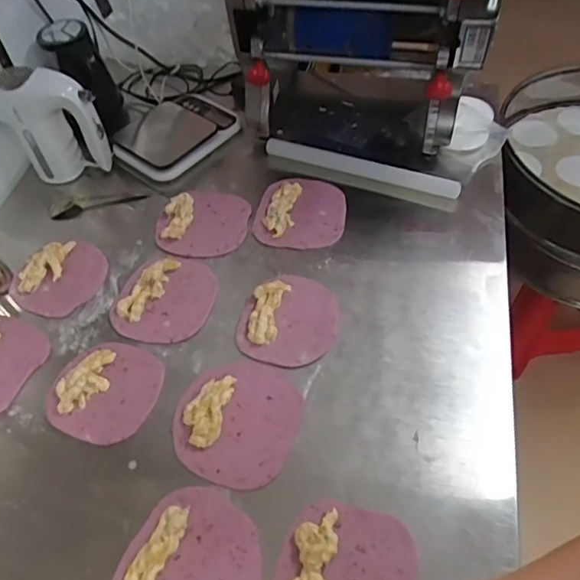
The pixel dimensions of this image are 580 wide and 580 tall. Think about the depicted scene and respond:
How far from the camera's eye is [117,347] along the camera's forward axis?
70.0cm

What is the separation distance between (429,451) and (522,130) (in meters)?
0.804

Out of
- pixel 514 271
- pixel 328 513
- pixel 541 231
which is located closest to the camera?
pixel 328 513

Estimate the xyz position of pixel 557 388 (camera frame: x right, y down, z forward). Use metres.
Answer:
(0.715, 0.263, 1.443)

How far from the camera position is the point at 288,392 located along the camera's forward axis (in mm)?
660

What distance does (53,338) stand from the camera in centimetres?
72.4

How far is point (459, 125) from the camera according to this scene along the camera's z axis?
88.6 centimetres

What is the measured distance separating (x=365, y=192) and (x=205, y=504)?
0.544 meters

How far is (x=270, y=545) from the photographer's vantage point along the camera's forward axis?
560mm

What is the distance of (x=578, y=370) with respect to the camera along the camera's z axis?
1.441m

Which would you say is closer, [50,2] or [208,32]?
[50,2]

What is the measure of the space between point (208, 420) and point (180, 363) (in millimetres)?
99

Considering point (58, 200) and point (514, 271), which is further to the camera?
point (514, 271)

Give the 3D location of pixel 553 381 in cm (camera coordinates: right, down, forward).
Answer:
(70.4, 24.4, 144.1)

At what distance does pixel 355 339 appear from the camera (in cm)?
69.9

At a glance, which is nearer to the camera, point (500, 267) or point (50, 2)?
point (500, 267)

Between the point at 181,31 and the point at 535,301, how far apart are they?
95.4 cm

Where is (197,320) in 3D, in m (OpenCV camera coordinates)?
(-0.125, 0.041, 0.725)

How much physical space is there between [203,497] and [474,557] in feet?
0.936

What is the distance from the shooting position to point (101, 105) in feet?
3.124

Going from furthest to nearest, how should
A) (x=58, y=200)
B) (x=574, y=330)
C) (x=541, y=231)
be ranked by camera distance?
1. (x=574, y=330)
2. (x=541, y=231)
3. (x=58, y=200)

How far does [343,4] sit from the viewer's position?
697mm

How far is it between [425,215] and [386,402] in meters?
0.357
